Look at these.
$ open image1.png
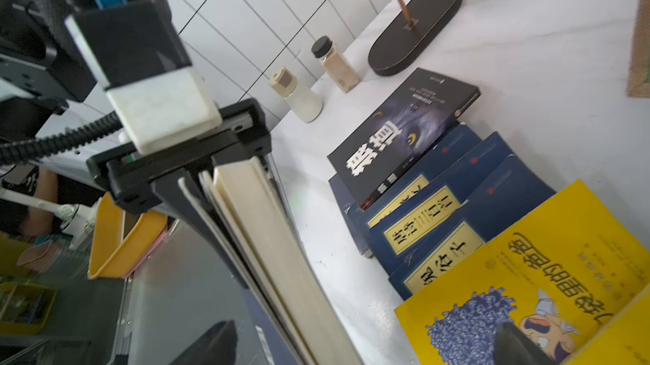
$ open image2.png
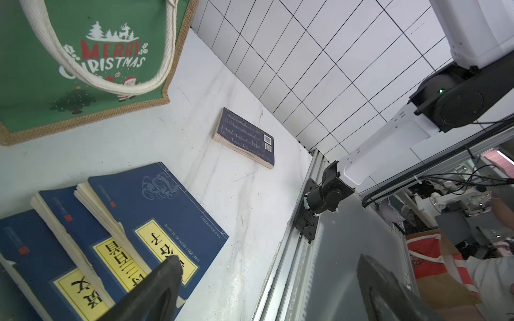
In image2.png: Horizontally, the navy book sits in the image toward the left.
